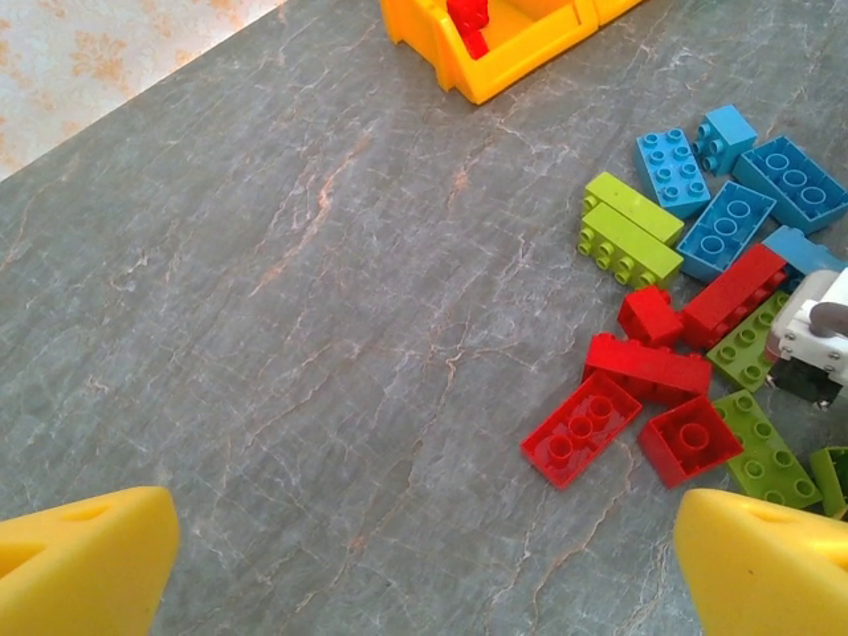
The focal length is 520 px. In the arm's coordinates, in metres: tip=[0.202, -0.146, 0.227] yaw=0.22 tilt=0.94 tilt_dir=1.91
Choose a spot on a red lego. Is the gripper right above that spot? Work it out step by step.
Red lego: pixel (599, 410)
Going straight down, the gripper lands at: (495, 563)
Error right in the picture ~ 0.066 m
Error up in the picture ~ 0.078 m
Picture right, in the arm's axes = (cos(yaw), sin(yaw)) = (cos(0.22), sin(0.22)) = (0.976, 0.218)
Picture up, in the arm's axes = (-sin(yaw), cos(yaw)) = (-0.218, 0.976)
Move = error right * picture right + error up * picture up = 0.066 * (0.976, 0.218) + 0.078 * (-0.218, 0.976) = (0.047, 0.091) m
Goal = tip + move = (0.202, -0.146) + (0.047, 0.091) = (0.249, -0.055) m
Length of the move = sqrt(0.047**2 + 0.091**2) = 0.102 m
Lined up (within 0.02 m)? 0.102 >= 0.02, so no
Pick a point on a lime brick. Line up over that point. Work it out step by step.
Lime brick: pixel (619, 245)
Going straight down, the gripper lands at: (495, 563)
Error right in the picture ~ 0.090 m
Error up in the picture ~ 0.175 m
Picture right, in the arm's axes = (cos(yaw), sin(yaw)) = (cos(0.22), sin(0.22)) = (0.976, 0.218)
Picture up, in the arm's axes = (-sin(yaw), cos(yaw)) = (-0.218, 0.976)
Move = error right * picture right + error up * picture up = 0.090 * (0.976, 0.218) + 0.175 * (-0.218, 0.976) = (0.050, 0.190) m
Goal = tip + move = (0.202, -0.146) + (0.050, 0.190) = (0.252, 0.044) m
Length of the move = sqrt(0.050**2 + 0.190**2) = 0.196 m
Lined up to begin with (within 0.02 m)? 0.196 >= 0.02, so no
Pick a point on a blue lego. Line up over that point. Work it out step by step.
Blue lego: pixel (775, 168)
Going straight down, the gripper lands at: (495, 563)
Error right in the picture ~ 0.196 m
Error up in the picture ~ 0.226 m
Picture right, in the arm's axes = (cos(yaw), sin(yaw)) = (cos(0.22), sin(0.22)) = (0.976, 0.218)
Picture up, in the arm's axes = (-sin(yaw), cos(yaw)) = (-0.218, 0.976)
Move = error right * picture right + error up * picture up = 0.196 * (0.976, 0.218) + 0.226 * (-0.218, 0.976) = (0.142, 0.263) m
Goal = tip + move = (0.202, -0.146) + (0.142, 0.263) = (0.344, 0.117) m
Length of the move = sqrt(0.142**2 + 0.263**2) = 0.299 m
Lined up to begin with (within 0.02 m)? 0.299 >= 0.02, so no
